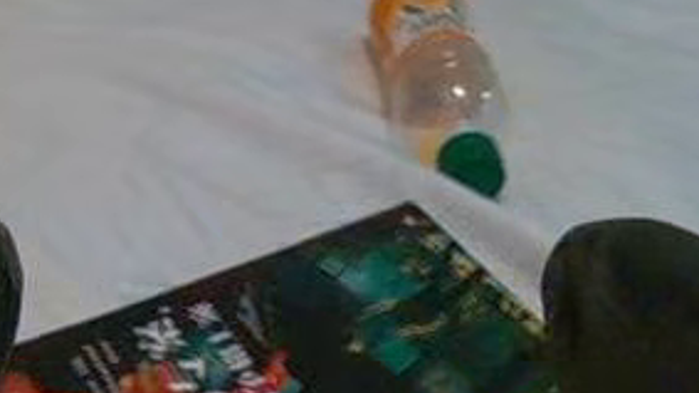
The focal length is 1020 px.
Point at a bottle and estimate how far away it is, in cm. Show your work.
Pixel: (435, 75)
Edge pixels: (384, 96), (492, 70)
Apparent size = sqrt((492 - 384)^2 + (96 - 70)^2) = 111 px
Actual size ≈ 6.0 cm
Depth = focal length * actual size / apparent size = 1020 * 6.0 / 111 = 55.1 cm
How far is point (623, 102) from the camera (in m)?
0.58
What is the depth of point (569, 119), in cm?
56.2
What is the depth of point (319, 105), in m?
0.55
